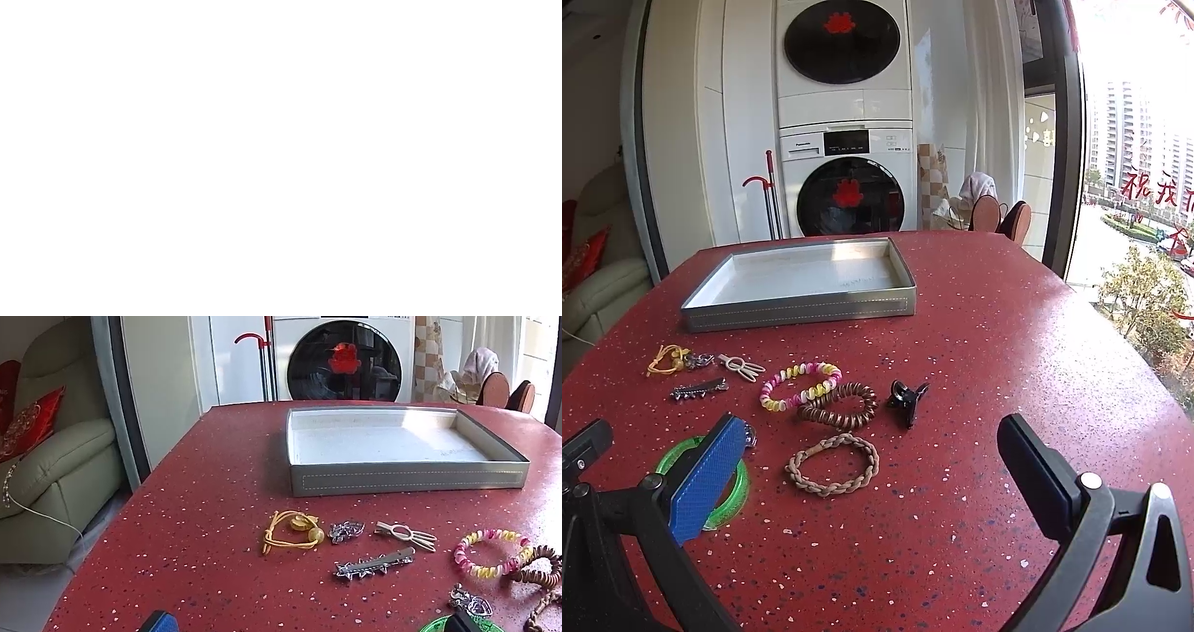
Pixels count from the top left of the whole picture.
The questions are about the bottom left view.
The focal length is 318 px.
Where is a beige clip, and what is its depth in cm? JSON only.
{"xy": [406, 533], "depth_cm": 27.0}
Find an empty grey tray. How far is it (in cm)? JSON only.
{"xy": [404, 474], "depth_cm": 31.2}
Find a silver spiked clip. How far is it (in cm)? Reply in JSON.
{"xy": [373, 565], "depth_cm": 23.1}
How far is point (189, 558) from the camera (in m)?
0.26
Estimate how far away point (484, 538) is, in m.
0.25
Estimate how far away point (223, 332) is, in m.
1.12
